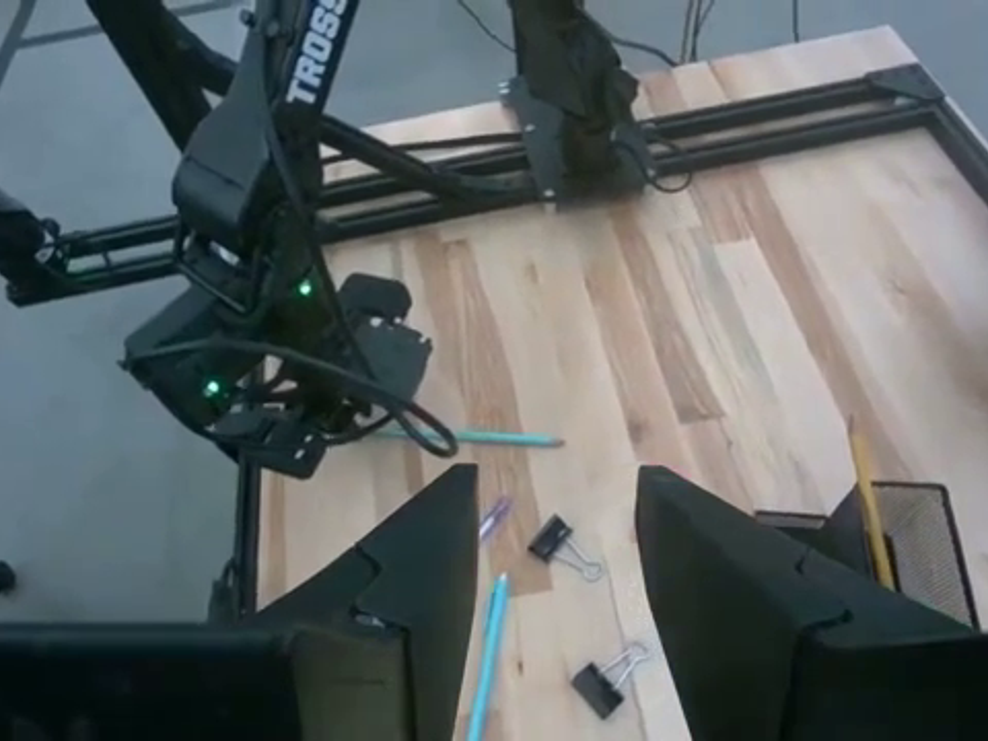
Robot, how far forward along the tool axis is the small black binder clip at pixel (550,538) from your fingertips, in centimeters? 34.7
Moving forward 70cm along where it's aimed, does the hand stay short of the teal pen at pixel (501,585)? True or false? false
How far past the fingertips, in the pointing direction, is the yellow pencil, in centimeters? 26.3
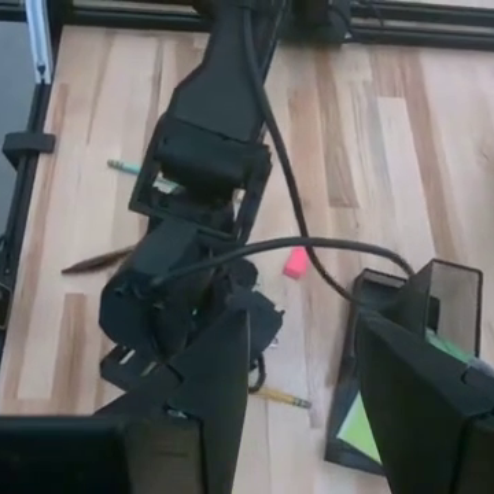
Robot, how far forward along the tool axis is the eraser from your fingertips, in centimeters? 39.3
